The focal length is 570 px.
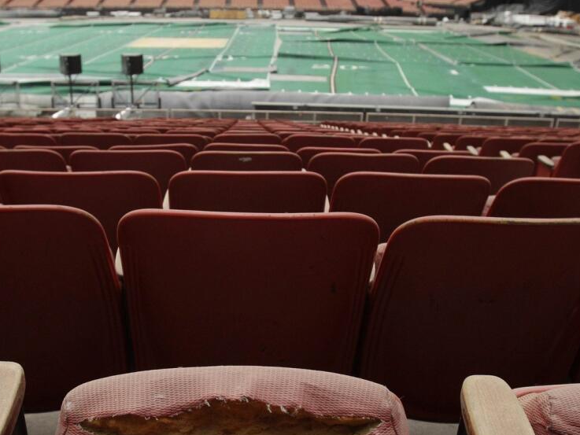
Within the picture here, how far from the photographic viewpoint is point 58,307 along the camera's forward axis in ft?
4.73

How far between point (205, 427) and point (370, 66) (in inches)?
617

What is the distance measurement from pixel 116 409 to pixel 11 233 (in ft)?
2.27

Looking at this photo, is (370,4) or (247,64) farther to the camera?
(370,4)

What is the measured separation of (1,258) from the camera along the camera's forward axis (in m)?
1.33

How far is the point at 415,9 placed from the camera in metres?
31.1

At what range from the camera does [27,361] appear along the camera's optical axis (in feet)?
4.90

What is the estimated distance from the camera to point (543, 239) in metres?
1.36

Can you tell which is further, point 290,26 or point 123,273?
point 290,26

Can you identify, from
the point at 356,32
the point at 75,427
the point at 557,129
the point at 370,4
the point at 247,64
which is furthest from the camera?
the point at 370,4

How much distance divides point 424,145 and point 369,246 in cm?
328

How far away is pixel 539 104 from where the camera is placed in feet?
38.3

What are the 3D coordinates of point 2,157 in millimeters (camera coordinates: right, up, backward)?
(-1408, 290, -2686)

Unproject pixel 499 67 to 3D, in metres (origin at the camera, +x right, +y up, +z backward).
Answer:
(5.45, 3.90, -15.92)

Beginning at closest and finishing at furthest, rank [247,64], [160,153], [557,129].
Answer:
[160,153]
[557,129]
[247,64]

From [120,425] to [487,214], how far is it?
1802 millimetres

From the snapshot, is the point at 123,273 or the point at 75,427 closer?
the point at 75,427

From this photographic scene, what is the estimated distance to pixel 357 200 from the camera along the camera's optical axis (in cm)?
215

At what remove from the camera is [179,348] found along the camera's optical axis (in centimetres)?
152

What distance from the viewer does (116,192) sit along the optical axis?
79.1 inches

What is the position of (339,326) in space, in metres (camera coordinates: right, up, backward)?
(0.13, -0.29, -1.50)

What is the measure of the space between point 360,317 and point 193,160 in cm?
162

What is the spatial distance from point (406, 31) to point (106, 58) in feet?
42.8
